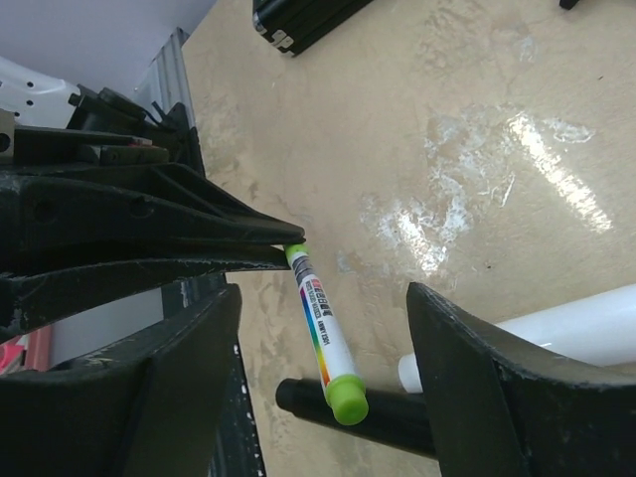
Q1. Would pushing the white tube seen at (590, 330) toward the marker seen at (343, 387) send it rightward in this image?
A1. no

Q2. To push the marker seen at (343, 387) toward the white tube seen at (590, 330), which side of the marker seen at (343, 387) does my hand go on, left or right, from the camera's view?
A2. left

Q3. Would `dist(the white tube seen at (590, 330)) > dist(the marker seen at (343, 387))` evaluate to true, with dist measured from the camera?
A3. yes

